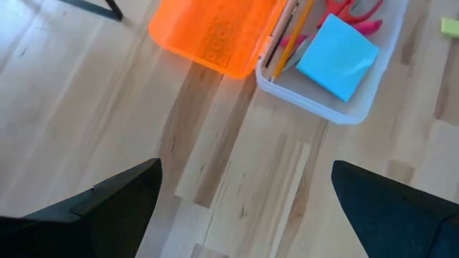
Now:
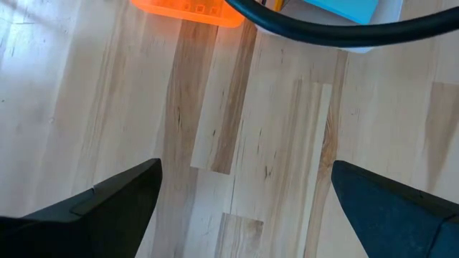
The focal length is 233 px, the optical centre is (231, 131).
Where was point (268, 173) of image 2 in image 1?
[244, 214]
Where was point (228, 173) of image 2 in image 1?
[208, 207]
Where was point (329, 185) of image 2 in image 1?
[296, 232]
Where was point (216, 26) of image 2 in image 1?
[221, 74]
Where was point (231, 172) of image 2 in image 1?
[211, 207]
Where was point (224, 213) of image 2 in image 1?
[197, 244]
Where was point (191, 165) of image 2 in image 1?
[175, 193]
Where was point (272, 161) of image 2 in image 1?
[249, 203]
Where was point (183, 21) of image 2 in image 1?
[193, 62]
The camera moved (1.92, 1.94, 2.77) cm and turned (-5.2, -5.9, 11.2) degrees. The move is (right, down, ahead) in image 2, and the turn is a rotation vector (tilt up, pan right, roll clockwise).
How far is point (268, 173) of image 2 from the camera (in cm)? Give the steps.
In image 1: (244, 214)
Lens distortion: small
Corrected for the turn = (244, 214) rotated by (5.2, 5.9, -11.2) degrees = (281, 186)
Disparity in x = 281 − 268 = 13 px
Pixels from centre = 281 − 231 = 50 px
Depth = (focal length × move right − pixels from centre × move ahead) / disparity = (233 × 1.92 − 50 × 2.77) / 13 = (447.36 − 138.5) / 13 = 308.86 / 13 = 23.8 cm
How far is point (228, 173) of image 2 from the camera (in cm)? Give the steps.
In image 1: (208, 207)
Lens distortion: small
Corrected for the turn = (208, 207) rotated by (5.2, 5.9, -11.2) degrees = (245, 185)
Disparity in x = 245 − 228 = 17 px
Pixels from centre = 245 − 231 = 14 px
Depth = (focal length × move right − pixels from centre × move ahead) / disparity = (233 × 1.92 − 14 × 2.77) / 17 = (447.36 − 38.78) / 17 = 408.58 / 17 = 24.0 cm
